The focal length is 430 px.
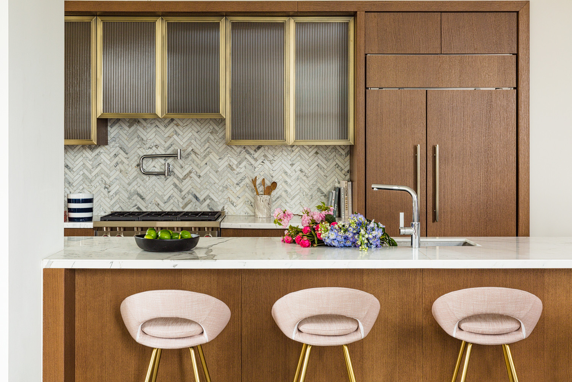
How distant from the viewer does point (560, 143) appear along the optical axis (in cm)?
333

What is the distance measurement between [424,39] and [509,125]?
92 centimetres

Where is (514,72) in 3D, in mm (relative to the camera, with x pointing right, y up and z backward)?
(1740, 897, -3301)

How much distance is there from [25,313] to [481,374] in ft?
6.62

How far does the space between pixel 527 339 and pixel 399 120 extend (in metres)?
1.81

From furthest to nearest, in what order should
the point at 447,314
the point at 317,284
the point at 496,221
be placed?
the point at 496,221, the point at 317,284, the point at 447,314

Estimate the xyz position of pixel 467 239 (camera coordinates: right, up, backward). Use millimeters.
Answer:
(1016, -272, -2434)

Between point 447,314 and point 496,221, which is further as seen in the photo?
point 496,221

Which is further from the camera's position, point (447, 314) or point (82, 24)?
point (82, 24)

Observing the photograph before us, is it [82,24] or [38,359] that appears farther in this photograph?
[82,24]

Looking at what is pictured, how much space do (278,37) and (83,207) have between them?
206cm

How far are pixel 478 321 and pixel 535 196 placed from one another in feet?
6.88

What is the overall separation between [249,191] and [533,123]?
7.73 feet

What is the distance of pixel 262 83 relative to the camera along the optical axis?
3516 millimetres

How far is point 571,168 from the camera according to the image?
334 cm

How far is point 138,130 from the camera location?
3.87 meters

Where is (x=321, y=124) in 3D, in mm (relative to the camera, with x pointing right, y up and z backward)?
(287, 539, -3537)

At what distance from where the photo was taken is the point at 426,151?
131 inches

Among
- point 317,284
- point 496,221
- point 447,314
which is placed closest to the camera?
point 447,314

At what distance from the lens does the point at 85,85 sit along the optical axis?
11.5ft

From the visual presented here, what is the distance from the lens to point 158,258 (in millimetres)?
1830

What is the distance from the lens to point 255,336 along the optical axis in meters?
2.02

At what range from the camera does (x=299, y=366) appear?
1.73m
